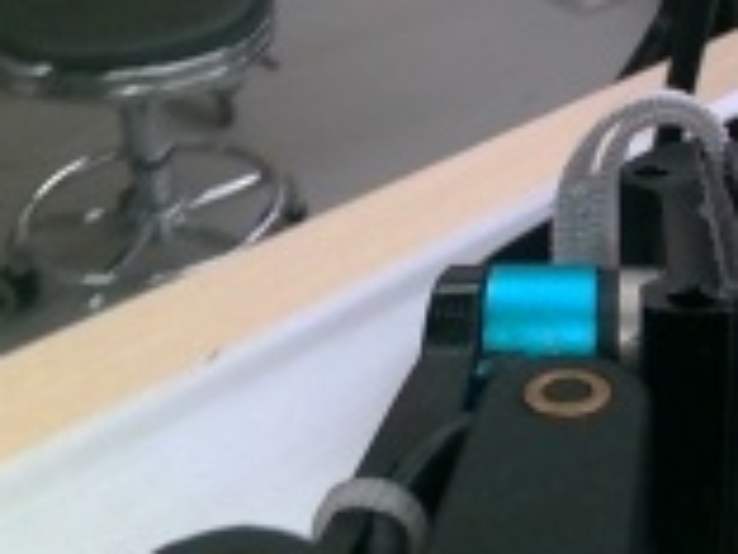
Question: closest to cam between the spot at [281, 272] and the spot at [305, 168]? Use a full sentence.
Answer: Between the spot at [281, 272] and the spot at [305, 168], the lens is nearest to the spot at [281, 272].

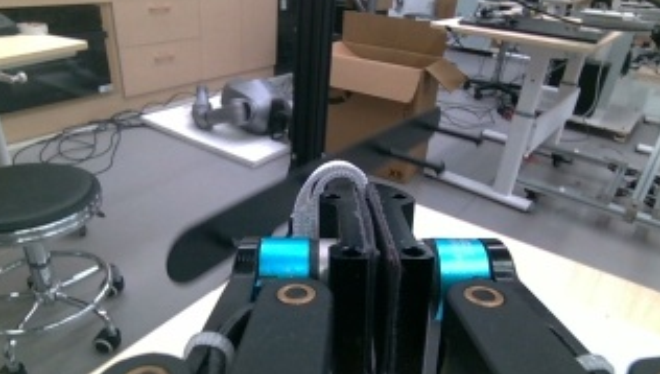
Question: closest to cam between the spot at [554, 180] and the spot at [587, 120]? Use a full sentence.
Answer: Between the spot at [554, 180] and the spot at [587, 120], the lens is nearest to the spot at [554, 180].

